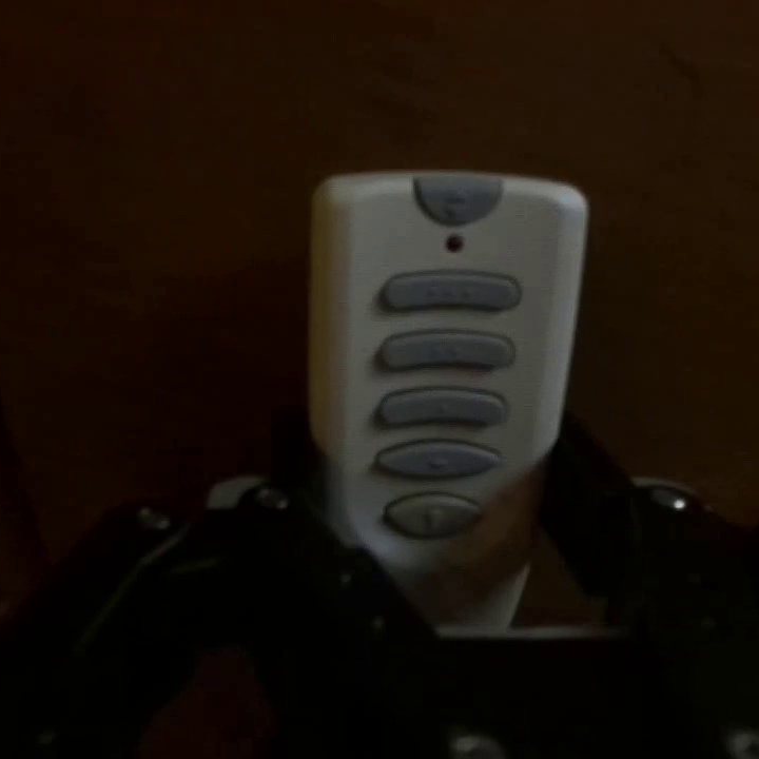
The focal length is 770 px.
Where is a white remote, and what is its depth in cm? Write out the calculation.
Location: (451, 317)
Edge pixels: (309, 389), (562, 410)
Size in pixels = sqrt((562 - 309)**2 + (410 - 389)**2) = 254 px
Actual size ~ 4.8 cm
Distance = focal length * actual size / size in pixels = 770 * 4.8 / 254 = 14.6 cm
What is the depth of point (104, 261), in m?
0.170
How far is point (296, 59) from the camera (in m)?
0.157
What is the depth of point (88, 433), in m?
0.184
